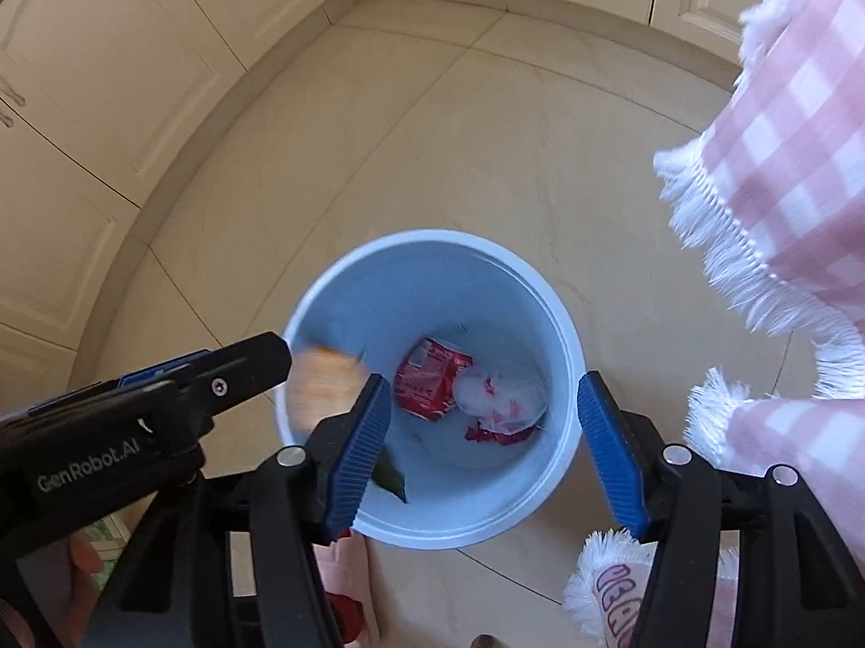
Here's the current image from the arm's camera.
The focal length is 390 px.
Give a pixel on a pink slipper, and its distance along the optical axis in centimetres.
(x=349, y=588), 40 cm
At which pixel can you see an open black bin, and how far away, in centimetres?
I don't see the open black bin anywhere in the frame.
